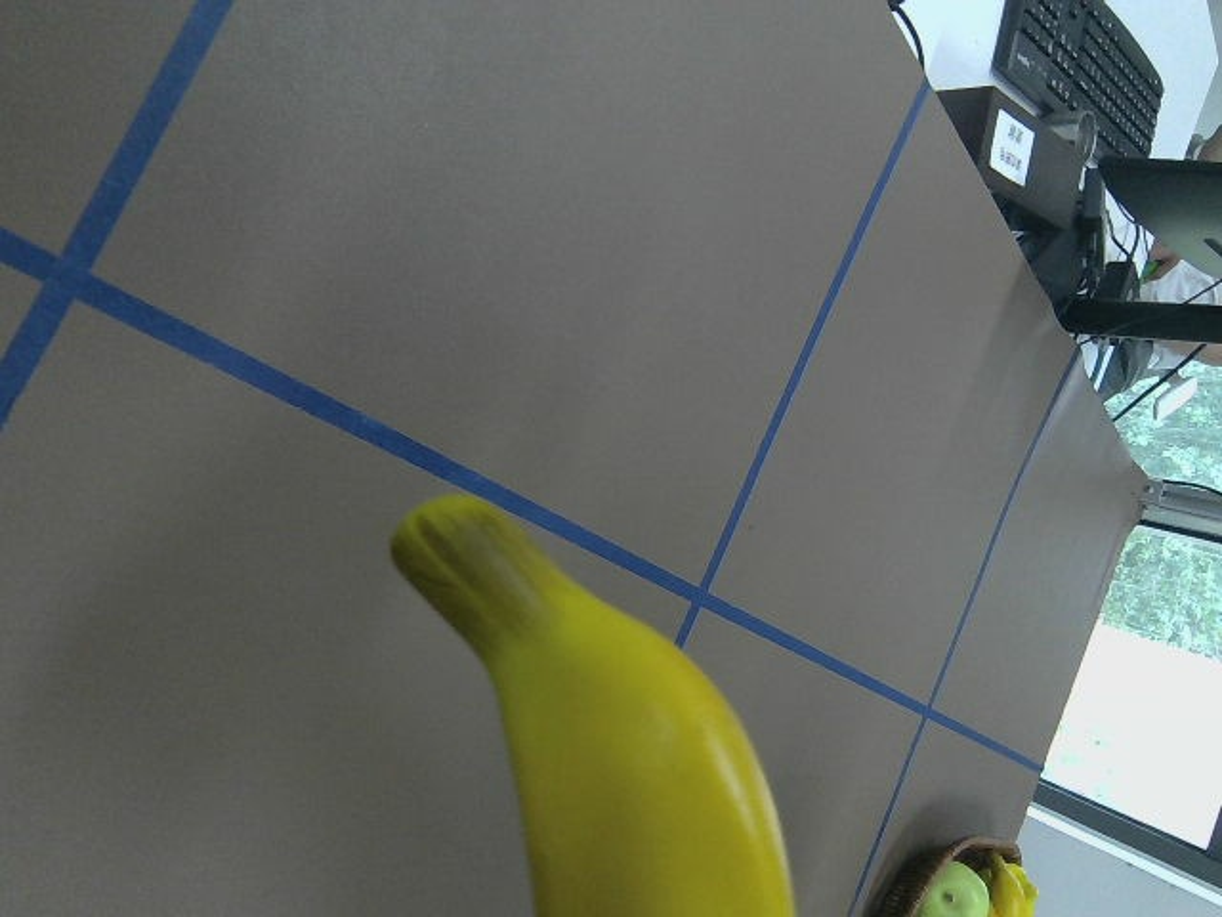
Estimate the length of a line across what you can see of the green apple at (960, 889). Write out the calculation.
True span ≈ 5.4 cm
Opposite edges: (930, 889), (986, 889)
Apparent span = 986 − 930 = 56 px
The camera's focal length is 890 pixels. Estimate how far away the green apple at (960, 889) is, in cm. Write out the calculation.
Distance = focal length × true span ÷ apparent span = 890 × 5.4 ÷ 56 = 85.8 cm
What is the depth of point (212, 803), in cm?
37.4
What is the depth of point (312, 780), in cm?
40.5
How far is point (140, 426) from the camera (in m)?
0.33
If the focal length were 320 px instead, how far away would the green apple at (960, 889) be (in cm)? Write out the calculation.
Distance = focal length × true span ÷ apparent span = 320 × 5.4 ÷ 56 = 30.9 cm
